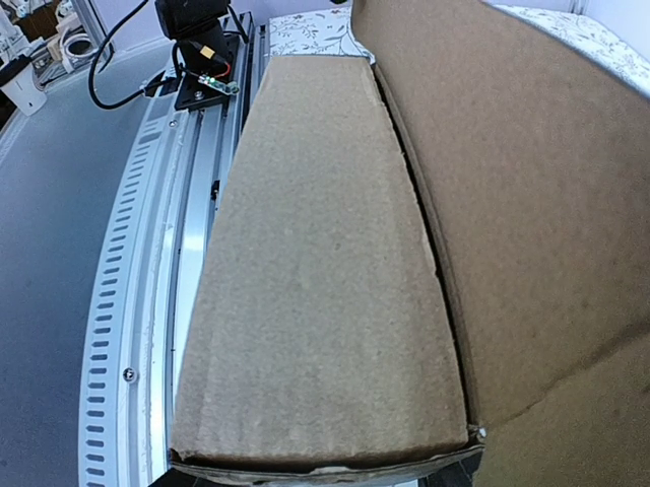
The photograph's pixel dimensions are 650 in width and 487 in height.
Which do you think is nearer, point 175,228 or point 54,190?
point 175,228

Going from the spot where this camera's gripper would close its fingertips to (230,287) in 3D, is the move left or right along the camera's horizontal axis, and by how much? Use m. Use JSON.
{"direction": "left", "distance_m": 0.020}

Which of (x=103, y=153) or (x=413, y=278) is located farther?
(x=103, y=153)

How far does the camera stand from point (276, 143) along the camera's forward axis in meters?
0.101

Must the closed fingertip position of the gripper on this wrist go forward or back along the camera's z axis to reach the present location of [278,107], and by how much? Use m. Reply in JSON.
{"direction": "forward", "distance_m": 0.023}

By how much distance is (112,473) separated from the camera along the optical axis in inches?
6.68

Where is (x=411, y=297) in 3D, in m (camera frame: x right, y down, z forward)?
(0.017, 0.011, 0.068)

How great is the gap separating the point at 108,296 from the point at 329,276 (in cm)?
25.5

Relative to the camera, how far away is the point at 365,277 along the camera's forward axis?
2.79 inches

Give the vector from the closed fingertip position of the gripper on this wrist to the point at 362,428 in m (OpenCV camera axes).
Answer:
(0.005, -0.022, -0.043)

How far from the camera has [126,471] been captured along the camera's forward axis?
0.171 m

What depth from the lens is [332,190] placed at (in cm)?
8.8

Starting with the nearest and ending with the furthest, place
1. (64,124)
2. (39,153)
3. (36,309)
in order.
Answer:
(36,309) → (39,153) → (64,124)

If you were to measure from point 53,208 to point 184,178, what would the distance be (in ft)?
0.599

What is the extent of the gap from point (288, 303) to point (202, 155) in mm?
299

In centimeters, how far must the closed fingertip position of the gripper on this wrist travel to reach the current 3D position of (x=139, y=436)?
17.6

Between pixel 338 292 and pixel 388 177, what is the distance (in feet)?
0.131

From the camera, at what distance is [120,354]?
218 millimetres

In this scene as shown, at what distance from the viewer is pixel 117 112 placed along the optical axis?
0.401 metres

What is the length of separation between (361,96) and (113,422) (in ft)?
0.837

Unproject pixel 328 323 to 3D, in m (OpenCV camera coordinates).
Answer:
(0.000, 0.015, 0.063)

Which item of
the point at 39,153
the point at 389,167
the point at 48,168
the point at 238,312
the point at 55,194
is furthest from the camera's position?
the point at 39,153

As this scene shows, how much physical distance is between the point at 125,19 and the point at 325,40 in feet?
0.888

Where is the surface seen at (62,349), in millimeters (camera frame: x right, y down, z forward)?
(-222, 91, 223)

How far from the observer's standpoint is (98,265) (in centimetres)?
26.4

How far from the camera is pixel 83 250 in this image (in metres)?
0.275

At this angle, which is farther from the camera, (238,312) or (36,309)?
(36,309)
